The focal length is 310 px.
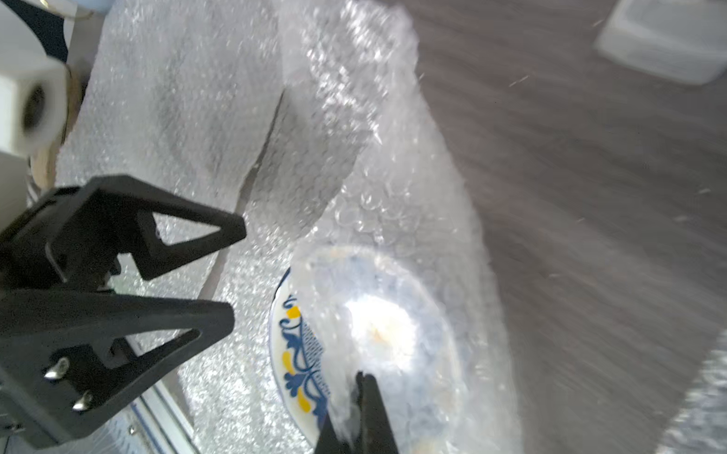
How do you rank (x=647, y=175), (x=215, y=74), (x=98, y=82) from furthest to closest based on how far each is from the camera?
(x=98, y=82), (x=215, y=74), (x=647, y=175)

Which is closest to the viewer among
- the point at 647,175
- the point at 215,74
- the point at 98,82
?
the point at 647,175

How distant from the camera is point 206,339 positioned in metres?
0.143

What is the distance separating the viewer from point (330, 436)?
0.074 meters

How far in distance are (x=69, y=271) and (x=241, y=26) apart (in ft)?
0.710

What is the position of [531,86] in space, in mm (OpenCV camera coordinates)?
(95, -74, 173)

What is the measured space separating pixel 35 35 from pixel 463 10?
609mm

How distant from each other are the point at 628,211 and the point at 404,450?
0.160 meters

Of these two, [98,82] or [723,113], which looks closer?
[723,113]

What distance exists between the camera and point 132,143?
1.108ft

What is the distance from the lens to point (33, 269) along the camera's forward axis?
0.136 metres

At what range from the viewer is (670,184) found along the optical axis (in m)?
0.148

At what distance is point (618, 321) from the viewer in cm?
16.1

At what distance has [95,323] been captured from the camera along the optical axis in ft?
0.391

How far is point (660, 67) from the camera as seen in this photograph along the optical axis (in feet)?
0.452

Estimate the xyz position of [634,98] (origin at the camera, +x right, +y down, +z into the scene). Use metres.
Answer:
(0.134, -0.060, 0.152)

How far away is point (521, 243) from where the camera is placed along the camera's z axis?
0.179 meters

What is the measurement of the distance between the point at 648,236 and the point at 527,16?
0.125 metres

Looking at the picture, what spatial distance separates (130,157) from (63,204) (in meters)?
0.219

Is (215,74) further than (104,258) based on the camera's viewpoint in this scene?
Yes

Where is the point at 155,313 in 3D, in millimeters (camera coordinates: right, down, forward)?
(-85, 33, 129)
